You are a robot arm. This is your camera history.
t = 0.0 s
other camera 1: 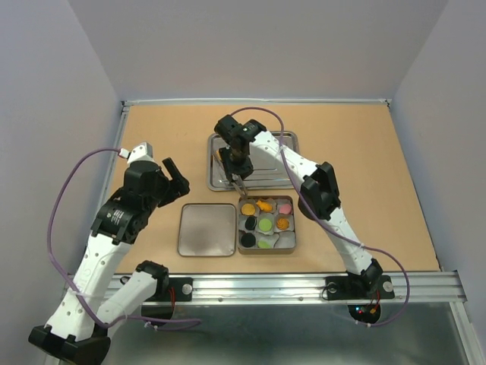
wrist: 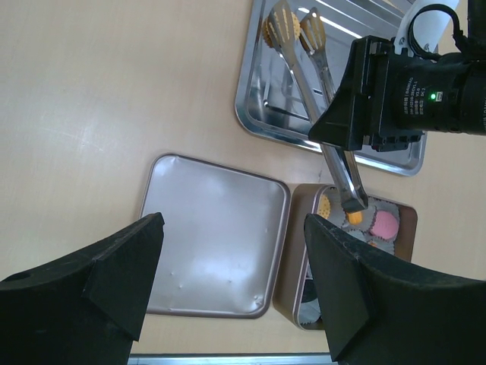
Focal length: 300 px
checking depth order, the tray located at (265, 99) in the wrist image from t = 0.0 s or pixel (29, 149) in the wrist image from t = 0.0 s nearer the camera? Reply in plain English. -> Should be pixel (29, 149) in the wrist image from t = 0.0 s.
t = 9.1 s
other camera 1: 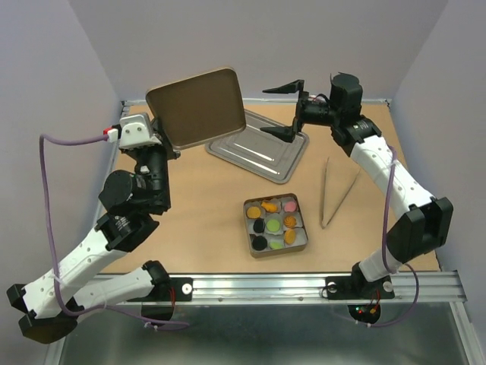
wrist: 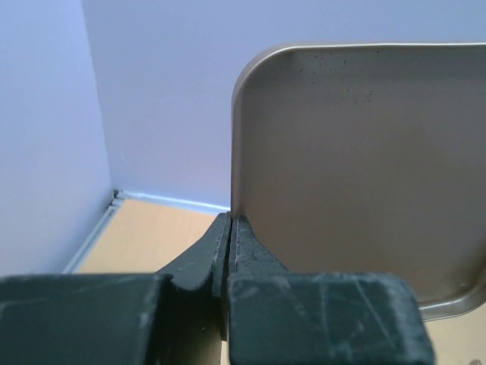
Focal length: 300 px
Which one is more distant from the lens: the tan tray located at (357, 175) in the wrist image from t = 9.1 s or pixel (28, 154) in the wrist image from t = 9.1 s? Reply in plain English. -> That's pixel (28, 154) in the wrist image from t = 9.1 s.
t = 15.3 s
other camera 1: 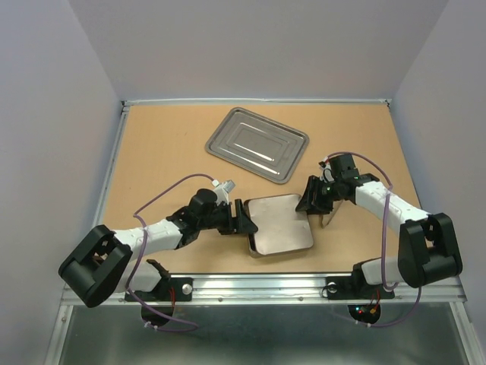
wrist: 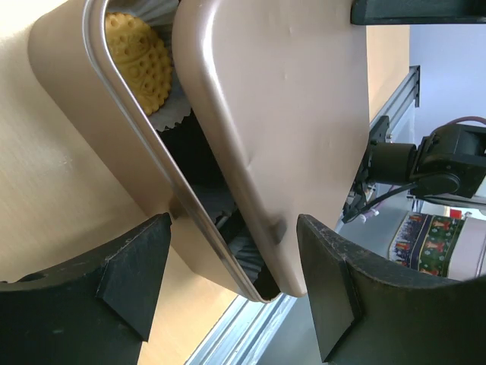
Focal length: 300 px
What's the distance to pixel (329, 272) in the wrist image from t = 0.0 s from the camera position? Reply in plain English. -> About 11 cm from the camera.
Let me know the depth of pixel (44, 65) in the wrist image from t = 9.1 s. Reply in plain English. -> It's about 49 cm away.
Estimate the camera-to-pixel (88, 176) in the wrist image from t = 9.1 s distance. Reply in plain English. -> Approximately 69 cm.
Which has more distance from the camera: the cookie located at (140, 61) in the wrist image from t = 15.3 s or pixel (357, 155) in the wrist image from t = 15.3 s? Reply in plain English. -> Farther: pixel (357, 155) in the wrist image from t = 15.3 s
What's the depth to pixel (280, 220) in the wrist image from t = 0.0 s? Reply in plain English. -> It's 40 cm away.
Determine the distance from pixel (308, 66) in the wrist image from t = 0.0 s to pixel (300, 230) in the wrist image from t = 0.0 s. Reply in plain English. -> About 23 cm, straight-line.
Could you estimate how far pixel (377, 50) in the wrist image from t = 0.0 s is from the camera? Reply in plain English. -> 25 cm, roughly.
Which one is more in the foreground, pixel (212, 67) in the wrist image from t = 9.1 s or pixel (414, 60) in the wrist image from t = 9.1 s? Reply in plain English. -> Should be pixel (414, 60) in the wrist image from t = 9.1 s.
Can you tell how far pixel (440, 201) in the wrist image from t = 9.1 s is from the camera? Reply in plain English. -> 18 cm from the camera.
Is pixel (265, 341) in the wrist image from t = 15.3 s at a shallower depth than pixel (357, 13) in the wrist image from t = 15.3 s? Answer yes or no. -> no
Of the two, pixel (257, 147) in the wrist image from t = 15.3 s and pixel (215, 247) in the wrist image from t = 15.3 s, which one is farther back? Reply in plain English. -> Pixel (215, 247) in the wrist image from t = 15.3 s is the farther one.
